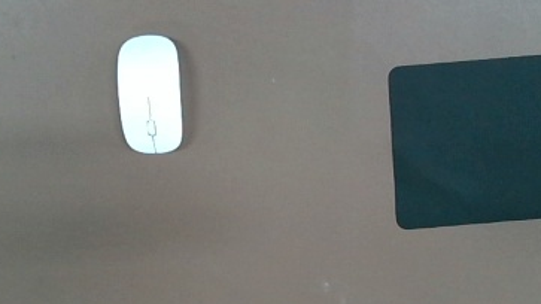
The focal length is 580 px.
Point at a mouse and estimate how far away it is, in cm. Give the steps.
Location: (149, 66)
Opposite edges: (146, 34), (152, 152)
Size in pixels = sqrt((152 - 146)^2 + (152 - 34)^2) = 118 px
True size ≈ 11.2 cm
Distance = focal length * true size / size in pixels = 580 * 11.2 / 118 = 55.1 cm
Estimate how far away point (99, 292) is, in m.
0.583
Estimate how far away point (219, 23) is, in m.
0.543
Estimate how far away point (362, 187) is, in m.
0.567
